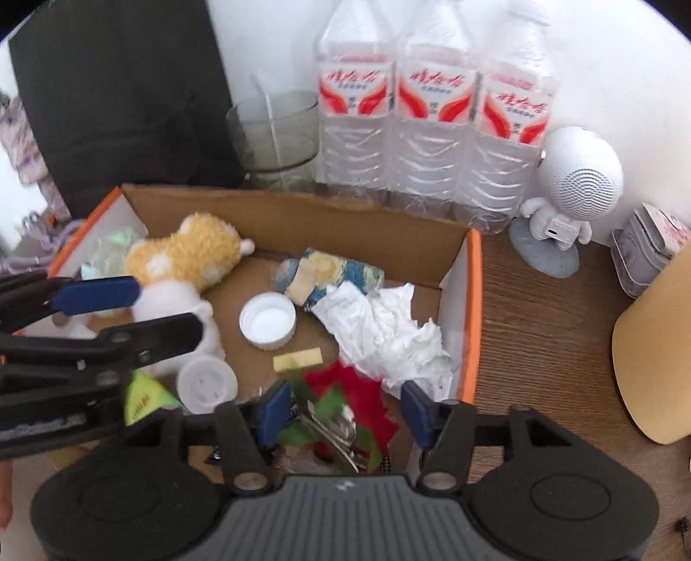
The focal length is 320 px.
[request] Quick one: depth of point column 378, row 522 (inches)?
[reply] 1.8 inches
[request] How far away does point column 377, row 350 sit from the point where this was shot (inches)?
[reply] 7.2 inches
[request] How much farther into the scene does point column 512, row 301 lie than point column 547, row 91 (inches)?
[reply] 3.4 inches
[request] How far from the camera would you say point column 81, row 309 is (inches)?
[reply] 5.2 inches
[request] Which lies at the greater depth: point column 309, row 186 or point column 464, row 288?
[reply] point column 309, row 186
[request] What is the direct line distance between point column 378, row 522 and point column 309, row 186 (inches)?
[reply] 11.4 inches
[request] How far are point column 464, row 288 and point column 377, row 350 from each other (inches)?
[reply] 2.4 inches
